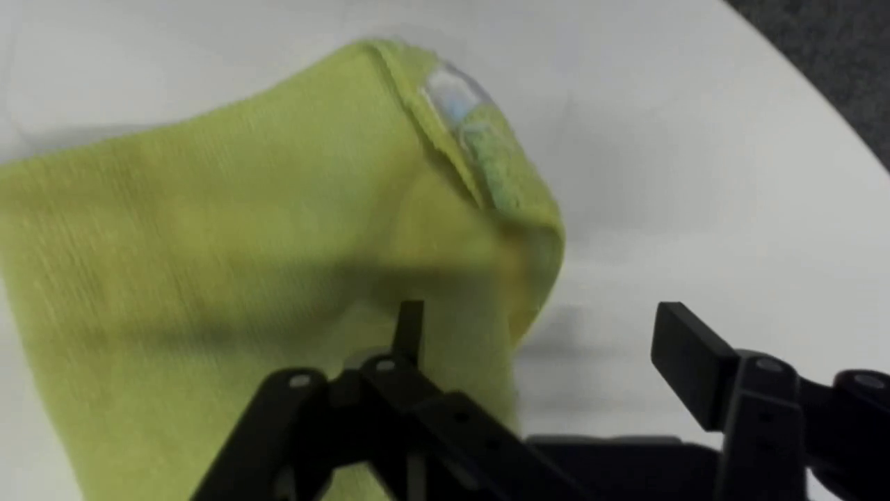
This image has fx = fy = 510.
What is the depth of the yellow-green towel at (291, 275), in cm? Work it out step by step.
Actual size: about 18.1 cm
Endpoints: (28, 355), (550, 197)
Size in pixels = sqrt((550 - 28)^2 + (355 - 197)^2) = 545 px
Distance from the camera = focal length * actual size / size in pixels = 510 * 18.1 / 545 = 16.9 cm
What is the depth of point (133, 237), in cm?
16.3
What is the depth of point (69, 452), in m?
0.16
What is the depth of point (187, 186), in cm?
16.7
